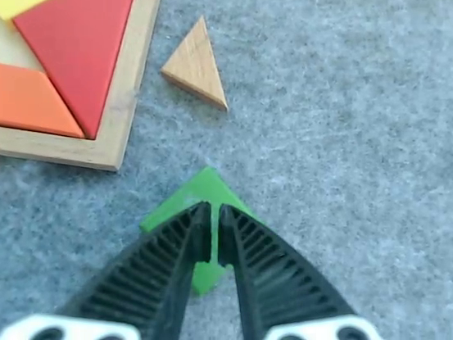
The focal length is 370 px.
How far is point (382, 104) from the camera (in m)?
0.171
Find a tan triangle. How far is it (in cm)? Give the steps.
Pixel: (190, 69)
Edge pixels: (165, 76), (216, 63)
Apparent span = sqrt((216 - 165)**2 + (76 - 63)**2) = 53 px
True span ~ 2.3 cm
Distance = focal length * true span / apparent span = 370 * 2.3 / 53 = 16.1 cm
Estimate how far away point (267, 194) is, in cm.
15.4
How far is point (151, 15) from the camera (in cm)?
17.0
